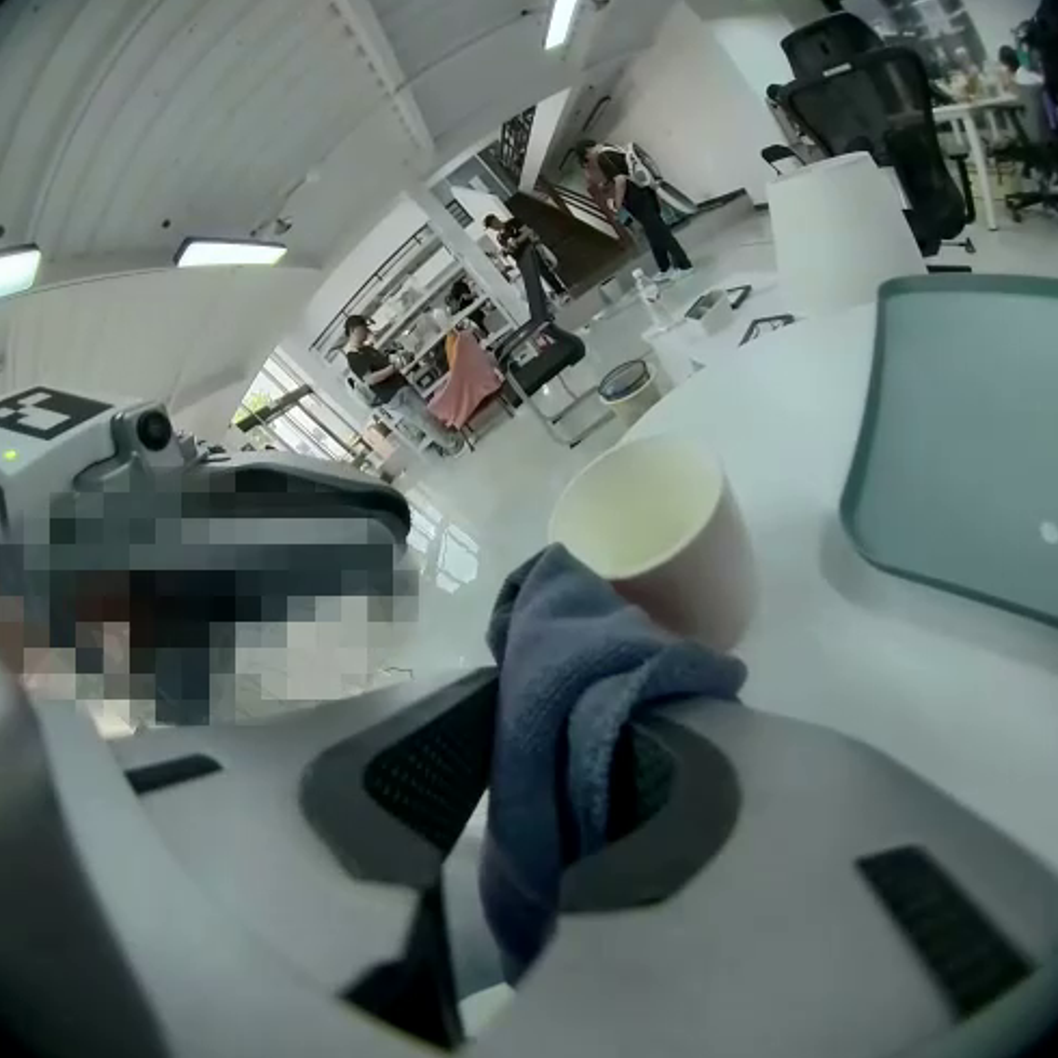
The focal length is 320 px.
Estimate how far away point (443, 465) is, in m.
3.311
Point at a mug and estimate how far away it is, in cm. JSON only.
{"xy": [696, 573], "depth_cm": 11.2}
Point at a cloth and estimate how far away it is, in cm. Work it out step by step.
Location: (476, 381)
Opposite edges: (430, 407), (485, 352)
Size in pixels = √((485 − 430)² + (407 − 352)²) = 78 px
Physical size ≈ 69.2 cm
Distance = focal length × physical size ÷ size in pixels = 320 × 69.2 ÷ 78 = 283.9 cm
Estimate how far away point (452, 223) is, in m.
2.889
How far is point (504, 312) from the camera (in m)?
3.320
